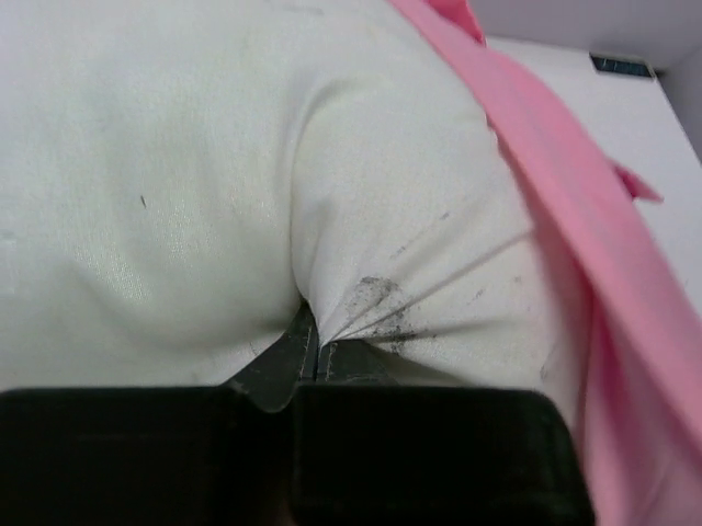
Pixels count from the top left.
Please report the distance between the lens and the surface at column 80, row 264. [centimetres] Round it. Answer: Depth: 13 cm.
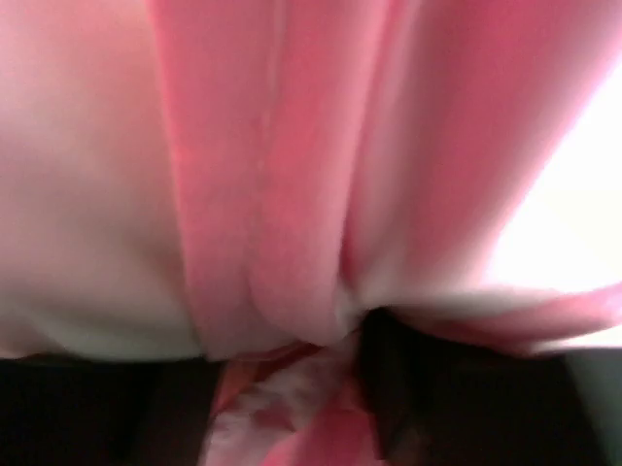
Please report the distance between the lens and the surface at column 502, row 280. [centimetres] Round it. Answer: Depth: 9 cm.
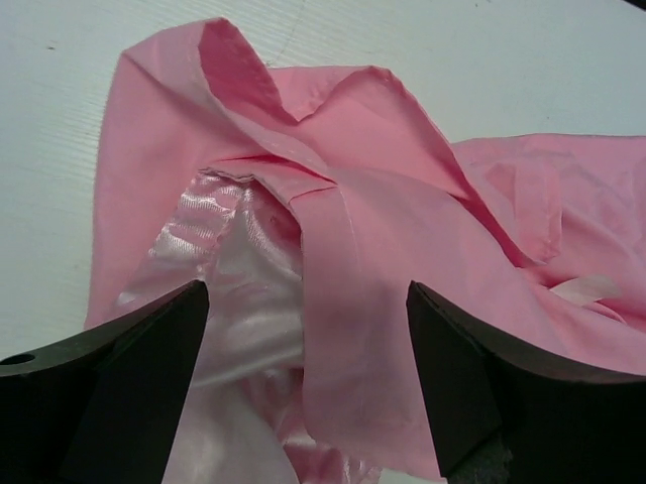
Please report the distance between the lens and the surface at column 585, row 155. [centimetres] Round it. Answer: Depth: 30 cm.
